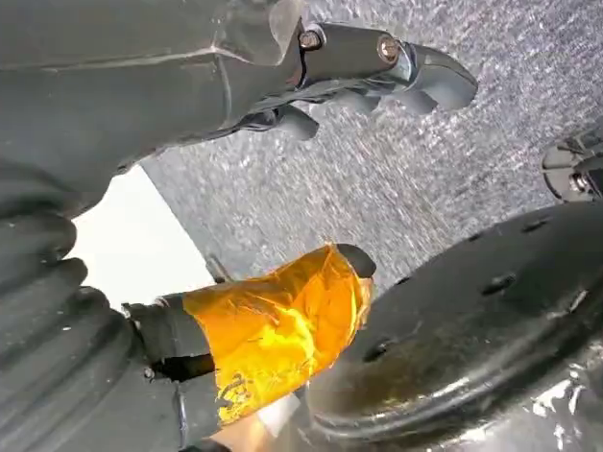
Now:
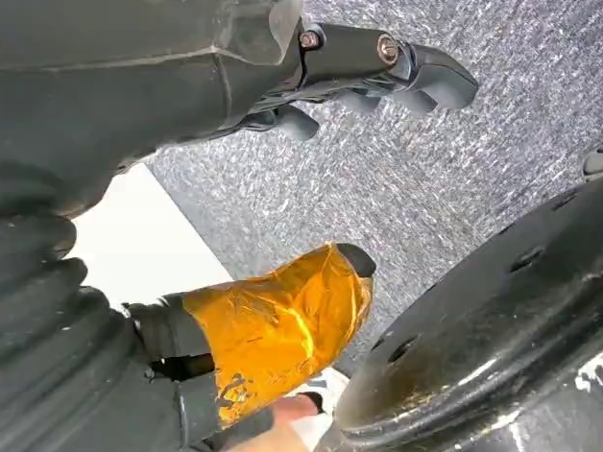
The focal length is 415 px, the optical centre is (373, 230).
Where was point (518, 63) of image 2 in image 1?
[496, 51]
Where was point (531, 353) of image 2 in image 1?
[499, 377]
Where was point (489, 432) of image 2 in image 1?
[457, 442]
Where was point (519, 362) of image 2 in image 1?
[488, 383]
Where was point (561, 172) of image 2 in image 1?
[521, 163]
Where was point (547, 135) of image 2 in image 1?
[514, 126]
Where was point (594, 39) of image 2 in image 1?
[571, 39]
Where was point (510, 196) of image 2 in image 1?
[471, 179]
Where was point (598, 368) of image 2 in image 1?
[553, 399]
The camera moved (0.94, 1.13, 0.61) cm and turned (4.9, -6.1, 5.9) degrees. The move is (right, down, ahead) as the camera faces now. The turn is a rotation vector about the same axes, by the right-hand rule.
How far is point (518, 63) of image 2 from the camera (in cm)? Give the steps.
In image 1: (496, 51)
Lens distortion: small
With the camera's turn undone = (496, 51) rotated by (-4.9, 6.1, -5.9) degrees = (523, 72)
Parallax in y = 72 - 63 = 9 px, too small to triangulate
Depth ≈ 65.1 cm
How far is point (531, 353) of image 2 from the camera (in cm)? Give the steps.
In image 1: (499, 377)
Lens distortion: small
With the camera's turn undone = (499, 377) rotated by (-4.9, 6.1, -5.9) degrees = (572, 408)
Parallax in y = 408 - 353 = 55 px
Pixels from centre = 408 - 230 = 178 px
Depth = (focal length × move down - pixels from centre × move ahead) / parallax = (415 × 1.13 - 178 × 0.61) / 55 = (468.95 - 108.58) / 55 = 360.37 / 55 = 6.6 cm
